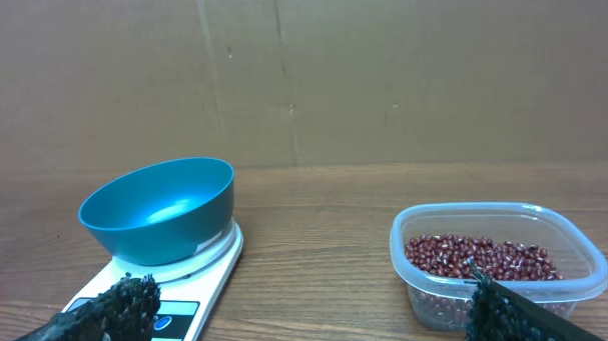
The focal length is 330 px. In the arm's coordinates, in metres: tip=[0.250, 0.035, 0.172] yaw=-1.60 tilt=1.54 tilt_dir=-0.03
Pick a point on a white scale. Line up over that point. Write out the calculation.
White scale: pixel (192, 278)
Going straight down, the gripper lands: below the image
Error right in the image ≈ -0.151 m
Error up in the image ≈ 0.191 m
Image right, in the arm's axes = (cos(yaw), sin(yaw)) = (cos(-1.60), sin(-1.60)) = (-0.029, -1.000)
Image up, in the arm's axes = (-sin(yaw), cos(yaw)) = (1.000, -0.029)
Move = error right * image right + error up * image up = -0.151 * (-0.029, -1.000) + 0.191 * (1.000, -0.029) = (0.195, 0.145) m
Goal = tip + move = (0.250, 0.035) + (0.195, 0.145) = (0.445, 0.180) m
Length of the move = sqrt(0.195^2 + 0.145^2) = 0.243 m
Lined up before the move (within 0.02 m)? 0.243 >= 0.02, so no
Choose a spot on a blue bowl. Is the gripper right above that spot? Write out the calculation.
Blue bowl: pixel (161, 209)
Going straight down, the gripper lands: below the image
Error right in the image ≈ -0.227 m
Error up in the image ≈ 0.303 m
Image right, in the arm's axes = (cos(yaw), sin(yaw)) = (cos(-1.60), sin(-1.60)) = (-0.029, -1.000)
Image up, in the arm's axes = (-sin(yaw), cos(yaw)) = (1.000, -0.029)
Move = error right * image right + error up * image up = -0.227 * (-0.029, -1.000) + 0.303 * (1.000, -0.029) = (0.310, 0.218) m
Goal = tip + move = (0.250, 0.035) + (0.310, 0.218) = (0.560, 0.253) m
Length of the move = sqrt(0.310^2 + 0.218^2) = 0.379 m
Lined up (within 0.02 m)? 0.379 >= 0.02, so no
